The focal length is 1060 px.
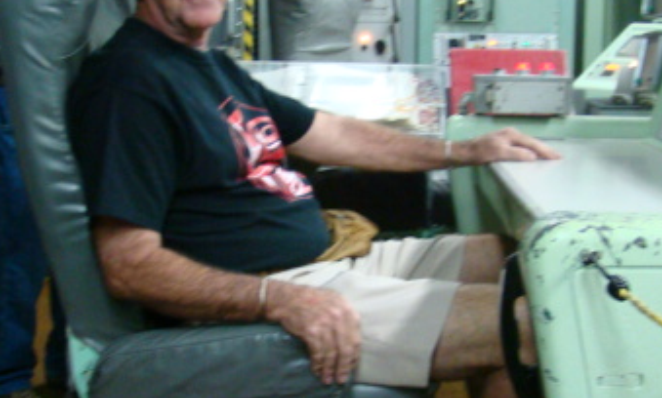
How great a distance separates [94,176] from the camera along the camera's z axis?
1.47m

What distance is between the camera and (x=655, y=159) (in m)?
1.90

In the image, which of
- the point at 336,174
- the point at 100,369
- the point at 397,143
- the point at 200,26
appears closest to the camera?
the point at 100,369

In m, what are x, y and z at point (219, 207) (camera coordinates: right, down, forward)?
(-0.17, 0.01, 1.65)

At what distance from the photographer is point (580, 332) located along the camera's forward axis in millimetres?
1046

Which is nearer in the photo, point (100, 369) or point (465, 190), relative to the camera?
point (100, 369)

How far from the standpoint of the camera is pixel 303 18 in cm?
391

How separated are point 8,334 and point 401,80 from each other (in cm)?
121

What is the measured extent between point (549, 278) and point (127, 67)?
750 millimetres

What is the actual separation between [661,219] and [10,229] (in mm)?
1833

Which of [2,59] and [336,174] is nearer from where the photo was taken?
[2,59]

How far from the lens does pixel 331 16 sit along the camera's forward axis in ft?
13.0

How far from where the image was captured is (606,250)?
1.04 m

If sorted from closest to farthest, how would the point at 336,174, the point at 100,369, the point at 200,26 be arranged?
the point at 100,369
the point at 200,26
the point at 336,174

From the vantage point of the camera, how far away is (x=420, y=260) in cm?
195

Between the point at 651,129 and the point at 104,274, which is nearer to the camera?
the point at 104,274

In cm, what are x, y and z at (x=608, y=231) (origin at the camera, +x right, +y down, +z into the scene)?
(27, 3, 105)

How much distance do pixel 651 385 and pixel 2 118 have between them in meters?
1.88

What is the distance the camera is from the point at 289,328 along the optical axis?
55.6 inches

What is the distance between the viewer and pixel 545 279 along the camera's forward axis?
105 centimetres

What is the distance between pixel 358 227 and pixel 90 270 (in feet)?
1.95

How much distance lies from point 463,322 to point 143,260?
1.51 ft

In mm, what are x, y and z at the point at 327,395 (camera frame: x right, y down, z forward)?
(-5, 265, 1425)
